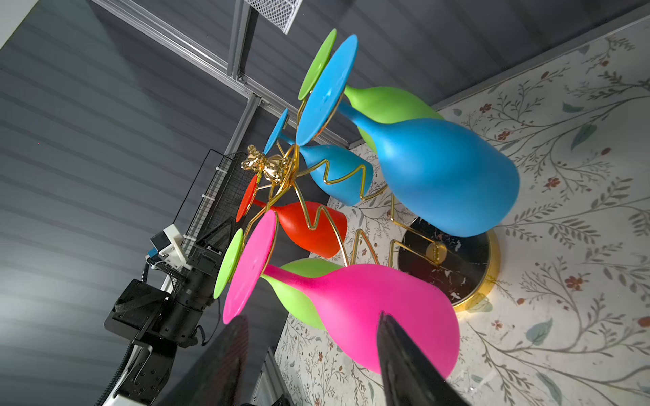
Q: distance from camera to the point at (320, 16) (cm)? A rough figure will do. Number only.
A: 47
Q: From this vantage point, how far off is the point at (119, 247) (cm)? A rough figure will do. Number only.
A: 63
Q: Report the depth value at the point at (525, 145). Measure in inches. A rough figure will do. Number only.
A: 13
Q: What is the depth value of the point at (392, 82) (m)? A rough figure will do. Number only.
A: 0.55
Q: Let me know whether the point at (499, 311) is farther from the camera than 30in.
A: No
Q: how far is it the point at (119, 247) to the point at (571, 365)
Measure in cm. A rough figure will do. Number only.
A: 88
